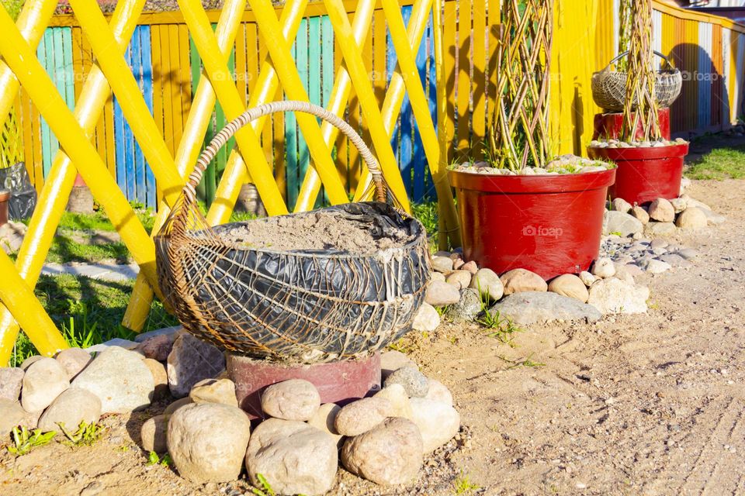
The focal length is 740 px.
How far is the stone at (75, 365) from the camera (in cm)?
286.7
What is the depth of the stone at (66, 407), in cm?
255.3
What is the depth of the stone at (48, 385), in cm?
262.9
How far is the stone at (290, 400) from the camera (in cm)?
227.9
